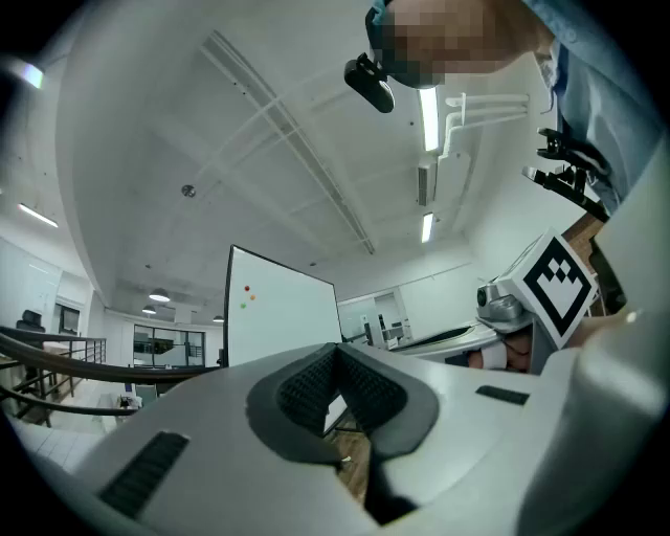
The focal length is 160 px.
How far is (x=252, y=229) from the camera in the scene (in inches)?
124.71

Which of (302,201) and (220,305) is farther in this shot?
(220,305)

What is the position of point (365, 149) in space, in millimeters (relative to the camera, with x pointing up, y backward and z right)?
(1753, -1979, 448)

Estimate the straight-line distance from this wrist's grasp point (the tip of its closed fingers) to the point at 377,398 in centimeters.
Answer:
4.8

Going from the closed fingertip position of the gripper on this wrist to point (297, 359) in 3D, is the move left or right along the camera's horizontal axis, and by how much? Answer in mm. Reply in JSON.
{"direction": "left", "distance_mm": 29}

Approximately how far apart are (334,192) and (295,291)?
2081 mm

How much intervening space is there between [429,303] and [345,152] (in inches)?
173.57

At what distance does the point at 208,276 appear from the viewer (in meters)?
3.73

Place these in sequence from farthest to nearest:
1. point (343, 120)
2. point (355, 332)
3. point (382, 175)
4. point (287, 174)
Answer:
point (355, 332) > point (382, 175) > point (287, 174) > point (343, 120)

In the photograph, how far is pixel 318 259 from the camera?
4.94 meters

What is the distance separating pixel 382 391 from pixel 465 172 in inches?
120.35

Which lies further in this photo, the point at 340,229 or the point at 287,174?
the point at 340,229

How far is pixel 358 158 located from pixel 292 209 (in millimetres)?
1548

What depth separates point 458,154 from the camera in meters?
1.52

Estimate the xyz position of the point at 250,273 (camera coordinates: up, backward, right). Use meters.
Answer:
(-0.034, -0.885, -0.510)

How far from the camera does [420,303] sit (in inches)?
170.32

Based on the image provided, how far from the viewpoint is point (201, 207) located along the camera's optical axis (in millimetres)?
2262

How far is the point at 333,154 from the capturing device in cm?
199.4

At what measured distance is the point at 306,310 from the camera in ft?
4.10

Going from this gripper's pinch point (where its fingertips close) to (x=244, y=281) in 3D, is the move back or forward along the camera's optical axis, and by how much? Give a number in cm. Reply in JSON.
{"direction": "forward", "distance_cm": 71.9}

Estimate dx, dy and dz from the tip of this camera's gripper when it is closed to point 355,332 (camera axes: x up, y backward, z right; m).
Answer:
(-2.065, -4.848, 0.650)

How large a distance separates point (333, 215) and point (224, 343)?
3.10m

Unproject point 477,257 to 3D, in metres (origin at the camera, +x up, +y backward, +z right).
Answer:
(0.338, -3.814, 4.301)

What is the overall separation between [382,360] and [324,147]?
2489 millimetres

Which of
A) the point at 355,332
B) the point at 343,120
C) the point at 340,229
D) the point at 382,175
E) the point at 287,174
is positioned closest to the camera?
the point at 343,120

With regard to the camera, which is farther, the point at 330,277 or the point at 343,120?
the point at 330,277

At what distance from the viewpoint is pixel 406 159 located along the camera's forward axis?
217.3 cm
